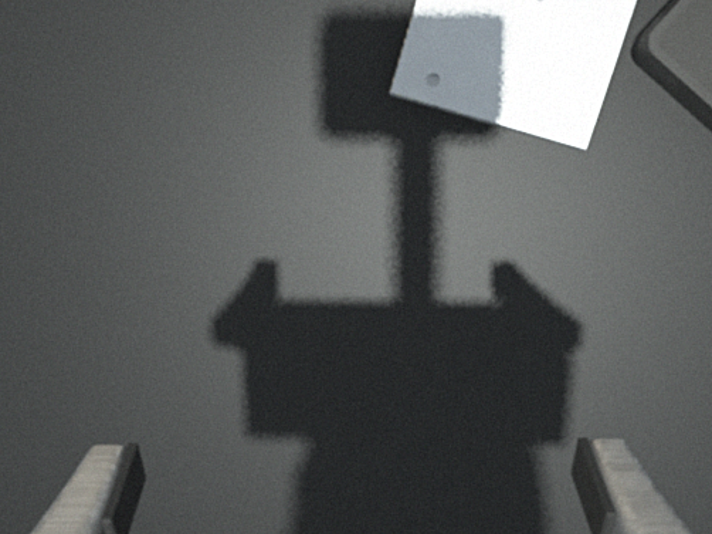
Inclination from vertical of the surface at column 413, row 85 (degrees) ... 90 deg
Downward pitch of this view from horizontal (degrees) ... 80 deg
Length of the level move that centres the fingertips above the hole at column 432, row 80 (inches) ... 3.4 inches
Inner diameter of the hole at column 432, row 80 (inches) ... 0.2 inches
